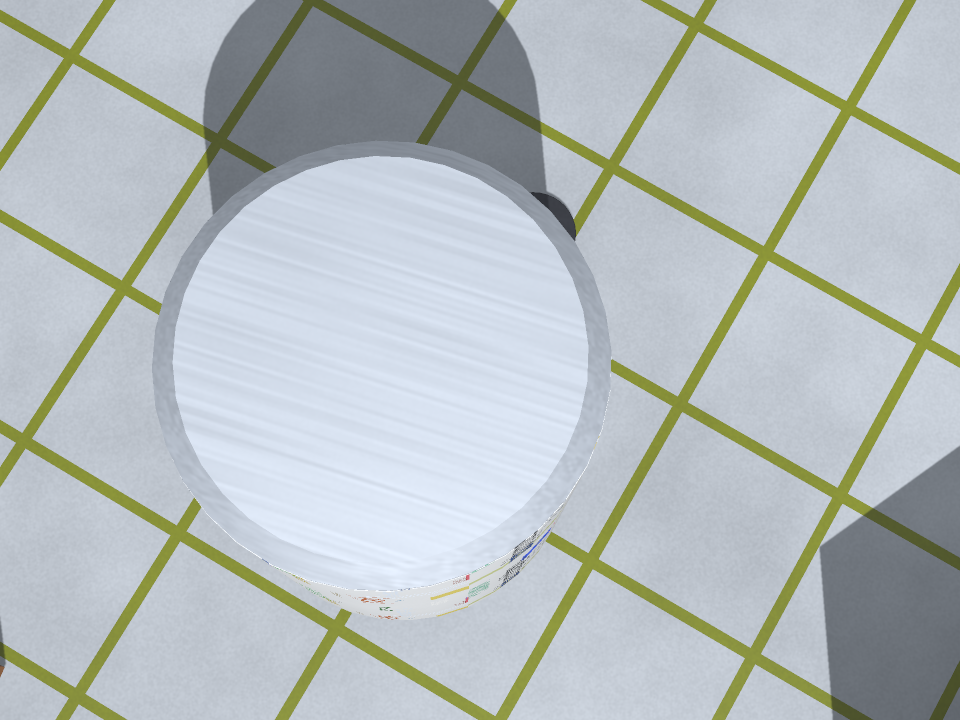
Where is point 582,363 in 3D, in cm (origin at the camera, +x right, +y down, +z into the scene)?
(1.6, 0.1, 26.0)

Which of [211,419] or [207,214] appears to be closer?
[211,419]

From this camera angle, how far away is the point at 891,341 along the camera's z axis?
1.227 ft

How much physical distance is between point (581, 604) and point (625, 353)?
5.8 cm

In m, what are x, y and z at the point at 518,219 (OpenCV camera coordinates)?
(0.006, -0.023, 0.264)

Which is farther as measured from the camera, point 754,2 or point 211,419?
point 754,2

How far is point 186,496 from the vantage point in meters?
0.365

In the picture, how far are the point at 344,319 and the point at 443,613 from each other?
108 mm

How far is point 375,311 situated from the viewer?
0.261 meters

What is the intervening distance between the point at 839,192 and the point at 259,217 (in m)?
0.168

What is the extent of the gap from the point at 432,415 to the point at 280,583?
11.7 cm

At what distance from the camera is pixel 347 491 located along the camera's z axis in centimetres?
25.5

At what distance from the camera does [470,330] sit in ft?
0.855

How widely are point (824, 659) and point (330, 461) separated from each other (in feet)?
0.497

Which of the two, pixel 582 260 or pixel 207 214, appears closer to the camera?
pixel 582 260

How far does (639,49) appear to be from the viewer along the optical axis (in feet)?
1.271

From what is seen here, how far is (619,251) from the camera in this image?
1.239 ft

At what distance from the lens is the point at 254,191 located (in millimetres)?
267

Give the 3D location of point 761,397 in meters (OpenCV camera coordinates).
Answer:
(0.064, 0.009, 0.371)

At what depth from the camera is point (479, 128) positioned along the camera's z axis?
1.257 feet

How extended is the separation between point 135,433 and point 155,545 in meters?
0.026
